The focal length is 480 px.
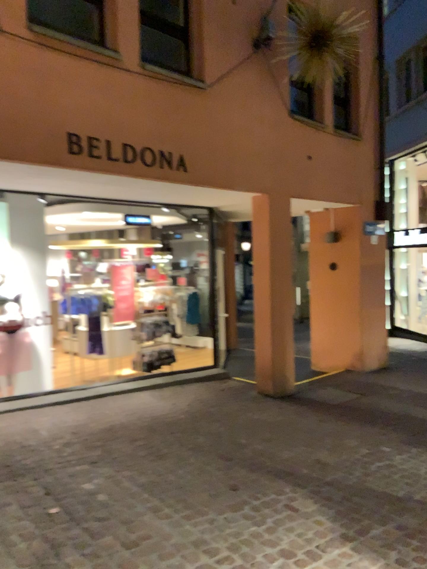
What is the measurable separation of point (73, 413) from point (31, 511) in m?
2.04

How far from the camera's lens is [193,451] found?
402cm

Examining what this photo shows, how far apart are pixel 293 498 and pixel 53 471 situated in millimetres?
1731

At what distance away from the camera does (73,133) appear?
13.1ft

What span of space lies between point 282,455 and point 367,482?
73cm

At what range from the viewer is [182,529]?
2.79 metres

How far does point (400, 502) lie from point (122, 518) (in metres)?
1.89

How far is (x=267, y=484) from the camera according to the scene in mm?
3449

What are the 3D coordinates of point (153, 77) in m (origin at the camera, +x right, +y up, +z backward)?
(-0.57, 1.95, -4.64)

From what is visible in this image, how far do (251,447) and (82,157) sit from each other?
2.91m

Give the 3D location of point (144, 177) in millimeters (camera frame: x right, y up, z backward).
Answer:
(-647, 955, -4539)

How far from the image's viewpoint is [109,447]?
13.2 ft

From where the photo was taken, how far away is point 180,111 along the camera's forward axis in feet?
16.0

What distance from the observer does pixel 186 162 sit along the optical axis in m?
4.88

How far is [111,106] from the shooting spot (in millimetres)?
4273

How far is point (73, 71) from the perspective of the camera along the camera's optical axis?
4000 mm

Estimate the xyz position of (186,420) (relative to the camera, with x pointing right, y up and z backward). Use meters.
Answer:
(-0.26, -1.45, -4.88)
